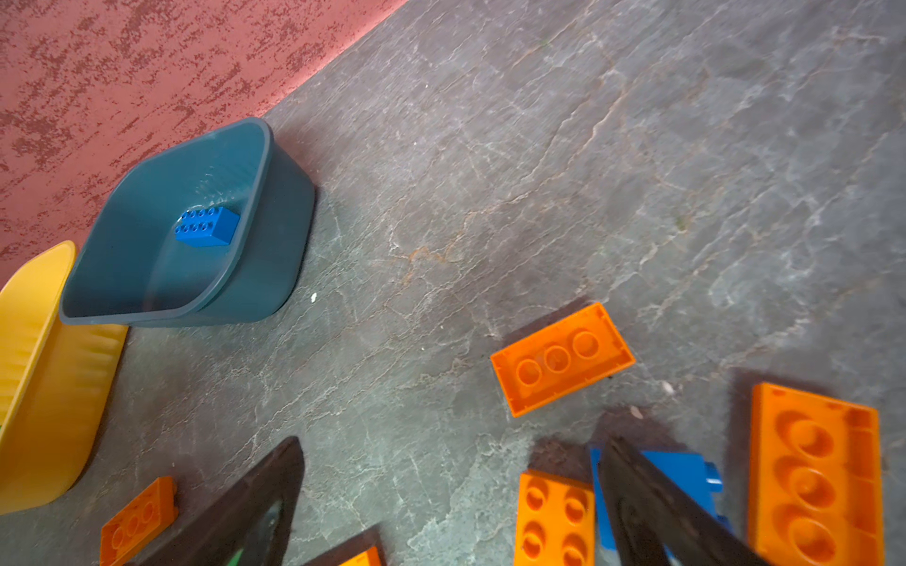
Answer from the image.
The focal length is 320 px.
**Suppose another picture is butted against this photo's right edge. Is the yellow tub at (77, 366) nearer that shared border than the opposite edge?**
no

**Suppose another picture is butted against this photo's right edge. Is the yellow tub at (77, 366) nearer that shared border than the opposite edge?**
no

